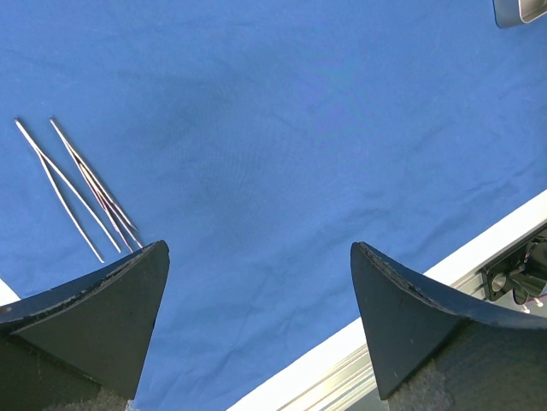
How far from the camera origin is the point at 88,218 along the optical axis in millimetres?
294

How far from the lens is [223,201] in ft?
1.097

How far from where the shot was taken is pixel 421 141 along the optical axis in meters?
0.402

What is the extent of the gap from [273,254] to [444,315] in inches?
11.85

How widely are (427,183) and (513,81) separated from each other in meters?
0.175

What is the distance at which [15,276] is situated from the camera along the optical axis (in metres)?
0.284

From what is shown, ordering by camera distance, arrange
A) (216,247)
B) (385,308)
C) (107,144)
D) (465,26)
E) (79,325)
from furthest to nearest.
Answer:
(465,26)
(216,247)
(107,144)
(385,308)
(79,325)

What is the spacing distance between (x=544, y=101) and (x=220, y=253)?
1.585 ft

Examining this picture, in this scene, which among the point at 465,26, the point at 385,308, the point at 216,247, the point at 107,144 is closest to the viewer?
the point at 385,308

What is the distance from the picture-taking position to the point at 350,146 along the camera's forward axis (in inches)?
14.57

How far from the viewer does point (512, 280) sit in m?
0.533

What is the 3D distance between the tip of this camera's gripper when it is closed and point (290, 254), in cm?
23.1

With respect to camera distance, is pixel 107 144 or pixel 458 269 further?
pixel 458 269

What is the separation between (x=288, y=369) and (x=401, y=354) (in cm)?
36.8

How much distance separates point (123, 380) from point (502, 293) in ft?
2.000

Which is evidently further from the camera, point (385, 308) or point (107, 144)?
point (107, 144)

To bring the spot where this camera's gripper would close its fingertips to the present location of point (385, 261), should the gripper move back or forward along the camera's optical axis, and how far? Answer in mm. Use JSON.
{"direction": "back", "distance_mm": 33}

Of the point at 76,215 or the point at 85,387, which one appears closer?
the point at 85,387

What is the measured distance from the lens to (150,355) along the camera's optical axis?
34.8 centimetres

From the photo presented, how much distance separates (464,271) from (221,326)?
0.369 meters

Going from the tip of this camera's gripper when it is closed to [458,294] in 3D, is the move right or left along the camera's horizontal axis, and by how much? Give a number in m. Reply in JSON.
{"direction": "right", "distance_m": 0.055}

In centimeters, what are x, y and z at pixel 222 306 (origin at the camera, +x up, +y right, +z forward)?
(-10.5, -5.3, 36.3)

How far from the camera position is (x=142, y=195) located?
0.306 metres

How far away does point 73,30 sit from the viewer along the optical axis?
260 millimetres

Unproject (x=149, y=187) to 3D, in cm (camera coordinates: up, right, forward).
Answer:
(2.0, -11.2, 30.7)

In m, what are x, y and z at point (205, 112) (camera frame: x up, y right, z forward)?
(0.089, -0.061, 0.309)

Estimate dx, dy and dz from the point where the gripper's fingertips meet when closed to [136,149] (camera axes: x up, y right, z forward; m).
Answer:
(0.070, -0.115, 0.147)
